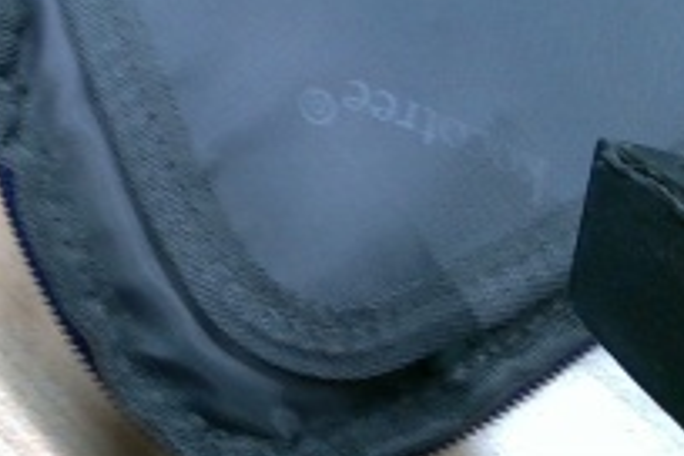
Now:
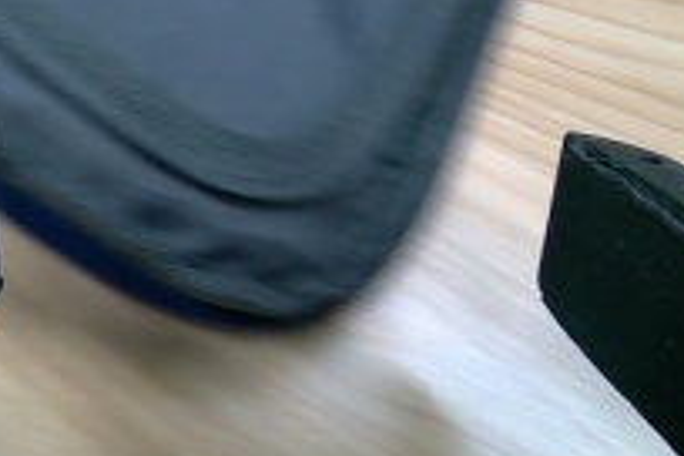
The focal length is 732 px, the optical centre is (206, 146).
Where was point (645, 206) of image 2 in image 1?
on the gripper
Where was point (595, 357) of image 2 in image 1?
on the gripper
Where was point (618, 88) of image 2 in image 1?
out of view
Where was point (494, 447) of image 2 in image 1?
out of view
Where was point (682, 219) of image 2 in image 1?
on the gripper
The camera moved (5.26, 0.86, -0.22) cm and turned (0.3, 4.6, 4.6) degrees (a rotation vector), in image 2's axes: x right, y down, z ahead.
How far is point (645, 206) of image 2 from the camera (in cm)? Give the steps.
Same point in image 1: it moves with the camera, so can't triangulate
Depth by eye ~ 7.8 cm
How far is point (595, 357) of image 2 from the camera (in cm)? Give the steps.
Same point in image 1: it moves with the camera, so can't triangulate
Depth by eye ~ 8.7 cm
